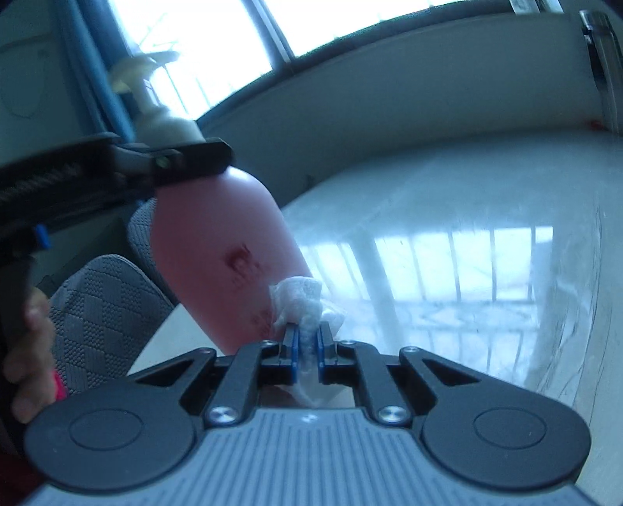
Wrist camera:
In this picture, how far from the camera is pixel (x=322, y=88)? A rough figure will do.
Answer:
688 mm
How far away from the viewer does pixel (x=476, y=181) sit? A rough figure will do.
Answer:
313 mm
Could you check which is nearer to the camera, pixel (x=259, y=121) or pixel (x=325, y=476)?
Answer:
Pixel (x=325, y=476)
